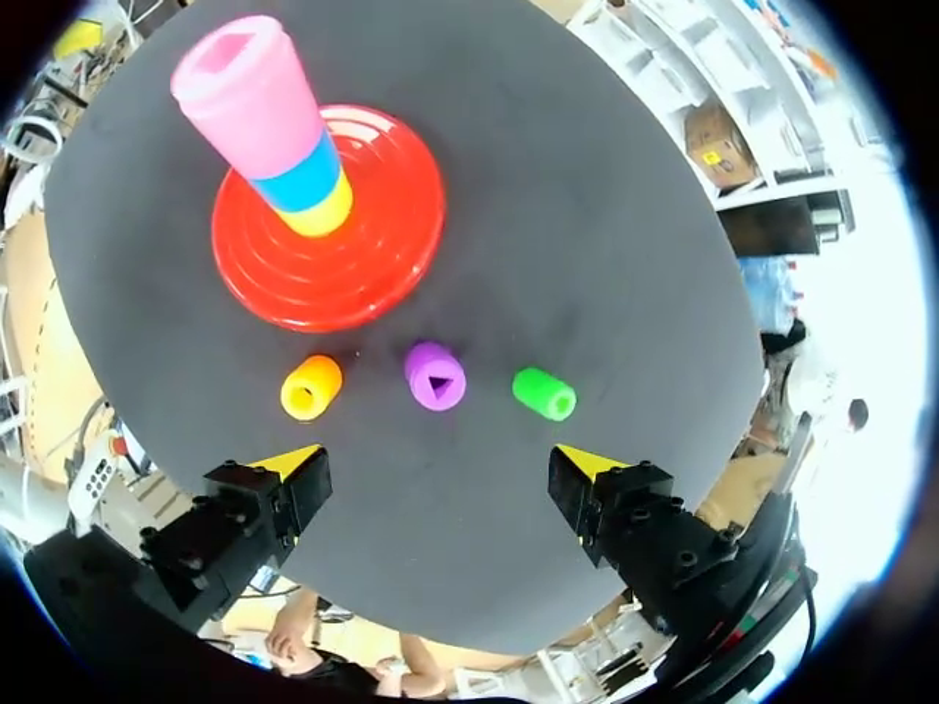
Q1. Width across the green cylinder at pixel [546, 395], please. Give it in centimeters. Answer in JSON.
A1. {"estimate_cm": 2.5}

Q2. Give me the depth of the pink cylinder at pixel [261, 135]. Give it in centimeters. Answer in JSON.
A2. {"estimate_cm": 6.5}

